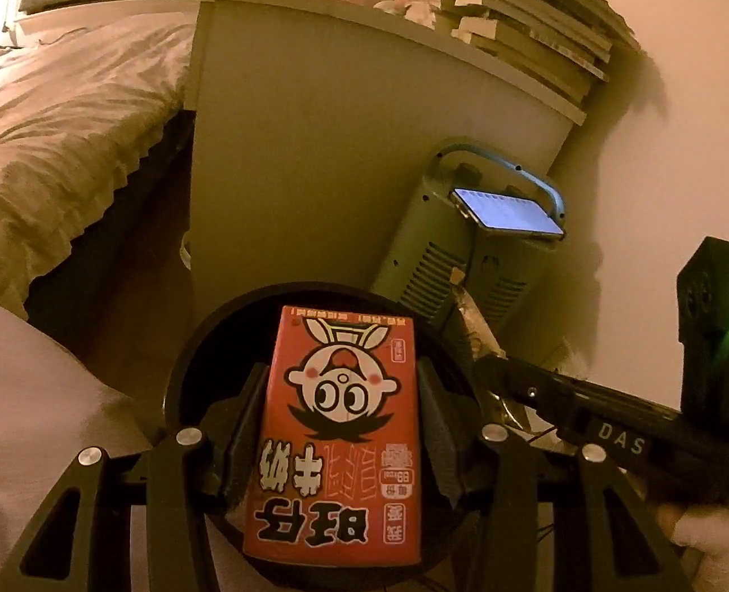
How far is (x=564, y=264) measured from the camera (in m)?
0.506

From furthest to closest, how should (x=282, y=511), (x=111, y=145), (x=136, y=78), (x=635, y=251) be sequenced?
(x=136, y=78), (x=111, y=145), (x=635, y=251), (x=282, y=511)

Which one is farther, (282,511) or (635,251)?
(635,251)

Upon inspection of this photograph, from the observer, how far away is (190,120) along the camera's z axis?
1022 millimetres

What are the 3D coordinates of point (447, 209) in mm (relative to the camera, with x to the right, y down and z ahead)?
(94, -96, 371)

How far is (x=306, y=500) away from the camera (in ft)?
0.264

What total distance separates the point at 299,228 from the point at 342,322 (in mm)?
436

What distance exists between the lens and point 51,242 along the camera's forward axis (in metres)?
0.370

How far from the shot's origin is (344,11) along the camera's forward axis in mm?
298

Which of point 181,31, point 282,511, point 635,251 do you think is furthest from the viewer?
point 181,31

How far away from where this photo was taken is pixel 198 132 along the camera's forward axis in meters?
0.388

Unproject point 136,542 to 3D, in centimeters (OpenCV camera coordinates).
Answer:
(-9.0, 10.3, 9.1)

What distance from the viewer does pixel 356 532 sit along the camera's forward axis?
7.6 centimetres

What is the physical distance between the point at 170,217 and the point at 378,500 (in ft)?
3.845

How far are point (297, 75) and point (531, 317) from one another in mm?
531

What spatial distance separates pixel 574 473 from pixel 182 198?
1.299 metres

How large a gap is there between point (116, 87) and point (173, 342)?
26.83 inches

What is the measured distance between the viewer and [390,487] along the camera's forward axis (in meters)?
0.086

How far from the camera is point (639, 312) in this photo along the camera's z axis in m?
0.368

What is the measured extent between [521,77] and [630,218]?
0.252 meters

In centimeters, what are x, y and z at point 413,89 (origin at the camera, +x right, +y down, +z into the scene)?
(6.7, -26.3, 38.5)

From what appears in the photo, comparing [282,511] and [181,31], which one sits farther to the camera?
[181,31]

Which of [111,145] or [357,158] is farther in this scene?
[111,145]
